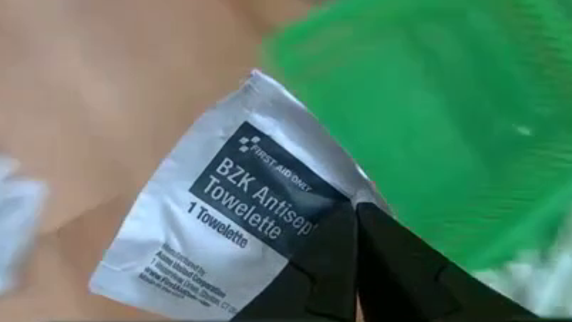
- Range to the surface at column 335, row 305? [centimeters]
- The surface at column 335, row 305 sits about 6.1 cm away.
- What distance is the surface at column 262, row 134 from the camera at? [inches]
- Close to 3.8 in.
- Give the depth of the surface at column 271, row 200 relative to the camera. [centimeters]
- I'd say 9.7 cm.
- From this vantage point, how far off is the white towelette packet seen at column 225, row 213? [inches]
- It's roughly 3.8 in from the lens.
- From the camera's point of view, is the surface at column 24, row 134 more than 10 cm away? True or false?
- True.
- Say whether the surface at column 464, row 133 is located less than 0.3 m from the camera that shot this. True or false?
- True.
